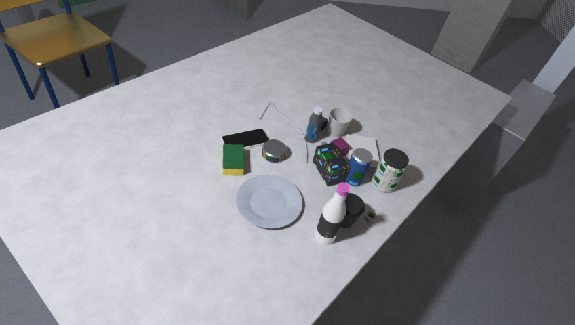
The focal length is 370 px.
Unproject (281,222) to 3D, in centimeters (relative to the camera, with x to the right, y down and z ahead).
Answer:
(-1.9, 17.5, 109.5)

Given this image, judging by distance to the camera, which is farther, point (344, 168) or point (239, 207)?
point (344, 168)

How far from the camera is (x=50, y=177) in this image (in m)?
1.108

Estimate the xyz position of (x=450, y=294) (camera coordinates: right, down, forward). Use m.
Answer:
(0.805, 0.655, 1.852)

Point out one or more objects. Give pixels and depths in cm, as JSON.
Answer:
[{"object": "plate", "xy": [269, 201], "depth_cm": 115.2}, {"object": "sponge", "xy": [233, 160], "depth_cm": 120.0}, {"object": "can", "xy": [359, 166], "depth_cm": 117.4}, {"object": "box", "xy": [331, 164], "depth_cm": 119.4}]

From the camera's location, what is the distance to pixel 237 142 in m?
1.300

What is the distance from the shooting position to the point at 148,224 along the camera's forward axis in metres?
1.047

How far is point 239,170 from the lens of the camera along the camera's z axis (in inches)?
46.88

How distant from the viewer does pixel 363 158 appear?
3.832ft

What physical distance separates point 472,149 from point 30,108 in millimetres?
2605

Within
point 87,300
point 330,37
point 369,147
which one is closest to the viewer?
point 87,300

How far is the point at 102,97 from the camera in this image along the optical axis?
1377 mm

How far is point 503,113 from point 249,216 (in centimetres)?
150.0

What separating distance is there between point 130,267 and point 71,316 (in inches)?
6.28

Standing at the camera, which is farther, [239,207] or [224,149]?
[224,149]

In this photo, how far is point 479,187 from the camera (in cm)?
205.8

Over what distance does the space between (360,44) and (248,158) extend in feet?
3.287

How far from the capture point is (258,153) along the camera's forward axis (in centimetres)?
129.0
